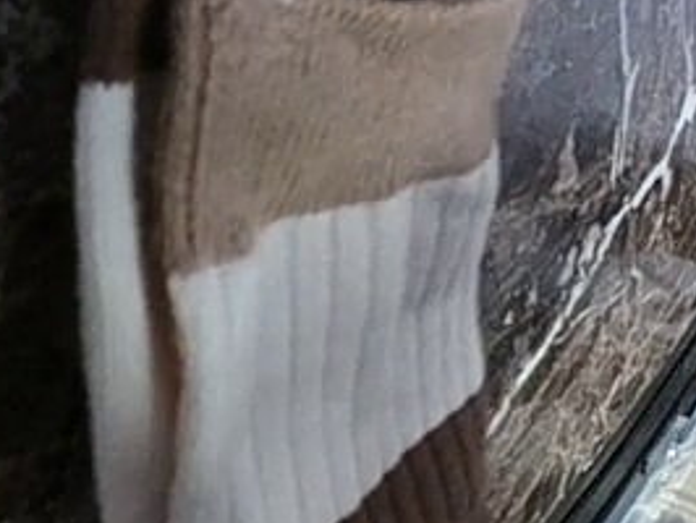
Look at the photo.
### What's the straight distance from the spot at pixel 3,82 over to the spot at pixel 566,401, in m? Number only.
0.204

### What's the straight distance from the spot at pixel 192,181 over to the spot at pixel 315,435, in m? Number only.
0.045

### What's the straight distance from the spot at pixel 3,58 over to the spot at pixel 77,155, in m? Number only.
0.012

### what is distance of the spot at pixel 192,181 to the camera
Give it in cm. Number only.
8.5

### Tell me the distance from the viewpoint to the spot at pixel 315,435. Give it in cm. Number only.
11.6

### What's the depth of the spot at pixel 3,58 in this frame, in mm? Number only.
78

